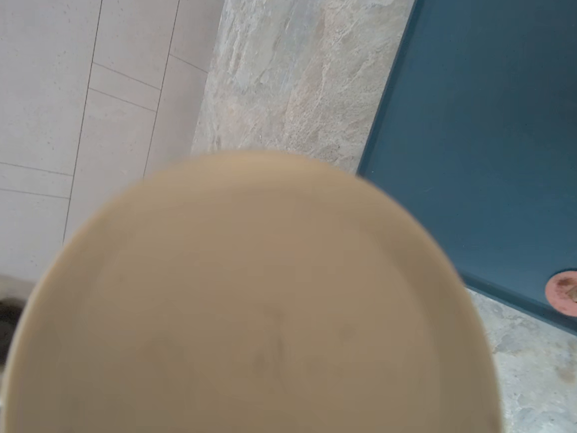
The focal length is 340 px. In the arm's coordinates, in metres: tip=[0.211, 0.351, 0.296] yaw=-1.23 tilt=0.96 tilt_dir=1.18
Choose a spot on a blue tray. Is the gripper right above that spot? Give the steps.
Blue tray: pixel (574, 28)
Spot straight below the gripper: (489, 326)
Gap right in the picture ≈ 0.069 m
Gap up in the picture ≈ 0.212 m
Picture right, in the arm's axes = (cos(yaw), sin(yaw)) = (cos(-1.23), sin(-1.23)) = (0.334, -0.942)
Picture up, in the arm's axes = (-sin(yaw), cos(yaw)) = (0.942, 0.334)
Move = gap right · picture right + gap up · picture up = 0.069 · (0.334, -0.942) + 0.212 · (0.942, 0.334) = (0.223, 0.006) m
Goal = tip + move = (0.211, 0.351) + (0.223, 0.006) = (0.434, 0.357) m
Length of the move = √(0.223² + 0.006²) = 0.223 m
Lined up (within 0.02 m)? 0.223 ≥ 0.02, so no
